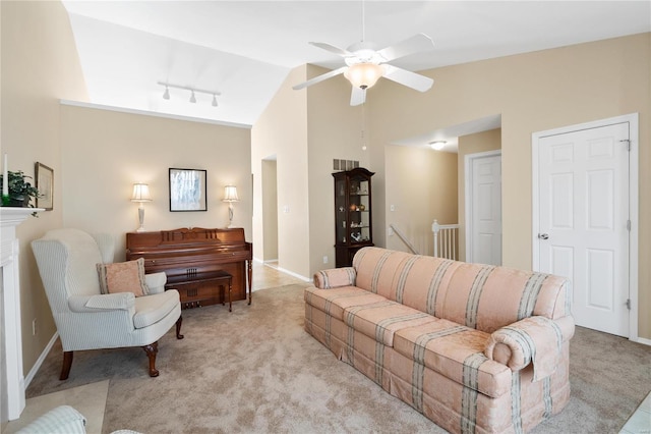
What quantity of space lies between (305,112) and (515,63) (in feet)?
9.62

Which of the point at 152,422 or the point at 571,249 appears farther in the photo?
the point at 571,249

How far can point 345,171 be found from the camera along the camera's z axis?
5.20 m

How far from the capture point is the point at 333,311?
2.64m

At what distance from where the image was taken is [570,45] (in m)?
3.14

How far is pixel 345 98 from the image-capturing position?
5523mm

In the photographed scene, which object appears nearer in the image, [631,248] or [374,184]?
[631,248]

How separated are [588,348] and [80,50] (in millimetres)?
6893

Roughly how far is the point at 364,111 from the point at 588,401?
4.88m

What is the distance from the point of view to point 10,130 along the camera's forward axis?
7.00 ft

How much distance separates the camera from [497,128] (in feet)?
14.7

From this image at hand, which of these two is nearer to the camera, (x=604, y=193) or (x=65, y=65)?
(x=604, y=193)

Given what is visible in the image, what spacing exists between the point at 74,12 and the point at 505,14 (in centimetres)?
470

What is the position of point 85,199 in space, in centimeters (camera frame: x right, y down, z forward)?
(-276, -20, 362)

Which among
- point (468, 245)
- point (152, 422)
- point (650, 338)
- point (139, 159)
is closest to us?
point (152, 422)

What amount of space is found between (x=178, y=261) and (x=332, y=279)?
6.03ft

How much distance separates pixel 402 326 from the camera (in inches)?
81.9

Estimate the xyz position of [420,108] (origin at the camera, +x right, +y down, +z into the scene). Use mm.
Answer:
(1420, -1618, 4703)

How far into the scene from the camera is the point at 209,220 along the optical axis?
14.3 ft

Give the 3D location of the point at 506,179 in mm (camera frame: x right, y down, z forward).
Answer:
(2133, -439, 3721)

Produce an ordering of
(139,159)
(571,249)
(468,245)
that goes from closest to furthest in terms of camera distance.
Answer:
1. (571,249)
2. (139,159)
3. (468,245)

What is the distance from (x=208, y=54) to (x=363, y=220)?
140 inches

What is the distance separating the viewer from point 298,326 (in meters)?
3.31
